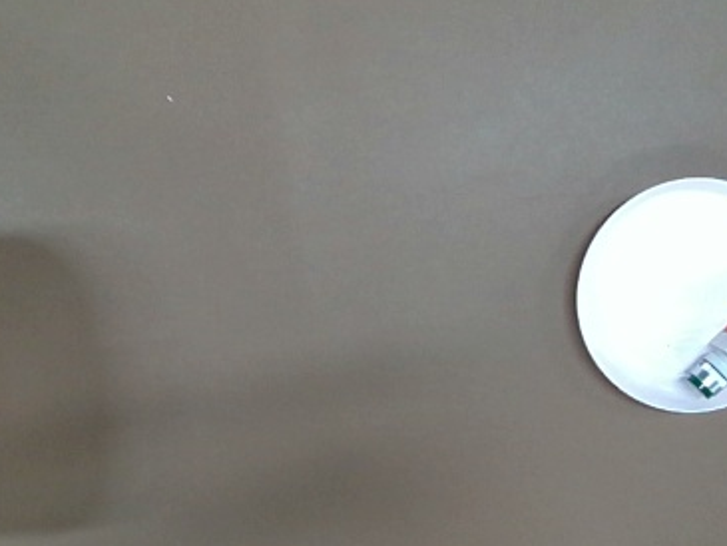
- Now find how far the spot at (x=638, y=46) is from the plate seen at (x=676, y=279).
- They're about 18.5 cm apart.
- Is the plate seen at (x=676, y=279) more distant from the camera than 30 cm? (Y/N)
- Y.
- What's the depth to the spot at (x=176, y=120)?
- 63.5 cm or so.
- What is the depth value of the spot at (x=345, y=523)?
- Close to 64.1 cm.
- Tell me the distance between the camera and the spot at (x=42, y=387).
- Maybe 65.6 cm.
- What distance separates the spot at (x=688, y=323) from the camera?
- I'd say 60.5 cm.
